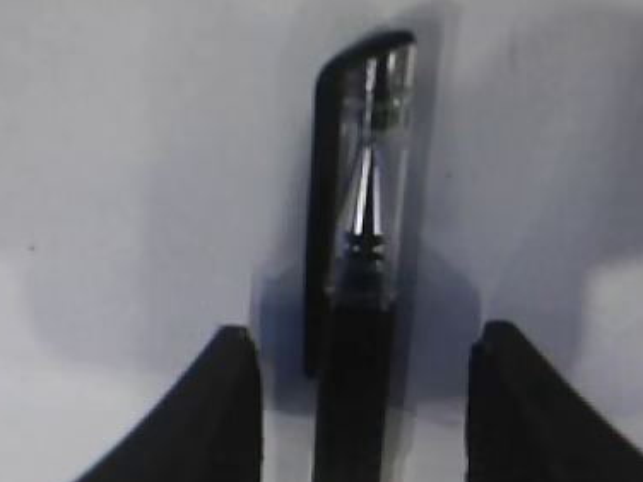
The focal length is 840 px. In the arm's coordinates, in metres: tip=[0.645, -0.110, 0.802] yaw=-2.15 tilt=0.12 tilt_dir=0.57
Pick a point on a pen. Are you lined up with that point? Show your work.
Pen: pixel (358, 310)
Where the gripper would land: (357, 348)
Offset right in the image ≈ 0.001 m
Offset up in the image ≈ 0.008 m
Image right, in the arm's axes = (cos(yaw), sin(yaw)) = (cos(-2.15), sin(-2.15)) = (-0.547, -0.837)
Image up, in the arm's axes = (-sin(yaw), cos(yaw)) = (0.837, -0.547)
Move = offset right * image right + offset up * image up = 0.001 * (-0.547, -0.837) + 0.008 * (0.837, -0.547) = (0.006, -0.005) m
New position = tip + move = (0.645, -0.110) + (0.006, -0.005) = (0.651, -0.115) m
Length of the move = sqrt(0.006^2 + (-0.005)^2) = 0.008 m
Lined up (within 0.02 m)? 0.008 < 0.02, so yes
